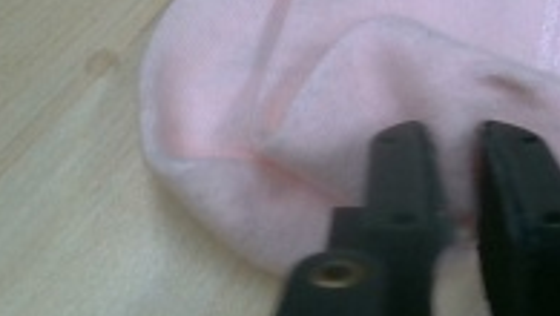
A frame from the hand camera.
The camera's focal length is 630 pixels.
Query: What's the straight distance from the spot at pixel [254, 193] over to the spot at pixel [84, 182]?
[A] 36 millimeters
[B] 73 millimeters
Result: [A]
Query: What's the straight distance from the spot at pixel [524, 271] over to the spot at pixel [225, 274]?
[A] 88 millimeters
[B] 55 millimeters
[C] 34 millimeters
[D] 21 millimeters
Result: [B]
Query: What's the straight distance from the spot at pixel [170, 50] over to the spot at pixel [202, 56], in mm?
Result: 13 millimeters
